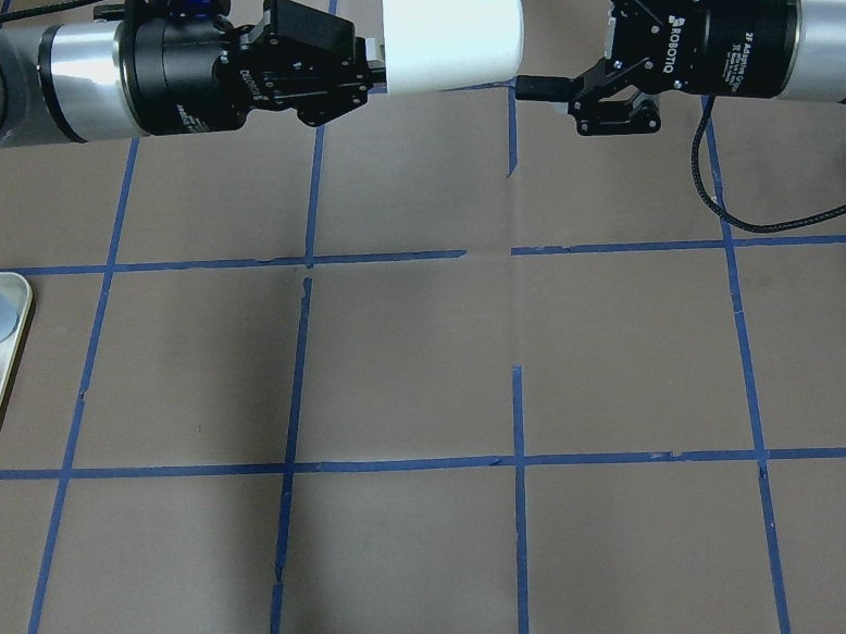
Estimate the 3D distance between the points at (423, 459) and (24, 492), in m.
0.42
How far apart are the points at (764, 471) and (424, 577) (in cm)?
35.6
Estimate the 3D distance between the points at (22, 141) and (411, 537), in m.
0.50
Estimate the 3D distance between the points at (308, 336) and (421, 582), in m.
0.29
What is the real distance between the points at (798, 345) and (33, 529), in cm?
82.6
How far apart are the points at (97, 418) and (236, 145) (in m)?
0.36
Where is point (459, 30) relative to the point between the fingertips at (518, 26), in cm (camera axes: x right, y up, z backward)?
-3.6, -1.9, 5.3
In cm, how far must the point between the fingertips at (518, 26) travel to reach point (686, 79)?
11.6
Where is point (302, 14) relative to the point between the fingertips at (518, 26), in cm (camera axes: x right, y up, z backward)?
-13.1, -0.7, 4.6
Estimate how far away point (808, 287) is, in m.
0.84
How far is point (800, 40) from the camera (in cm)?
46.6
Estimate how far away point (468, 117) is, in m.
0.96
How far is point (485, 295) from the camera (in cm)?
86.4
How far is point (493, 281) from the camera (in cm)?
86.9
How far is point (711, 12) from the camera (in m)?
0.46
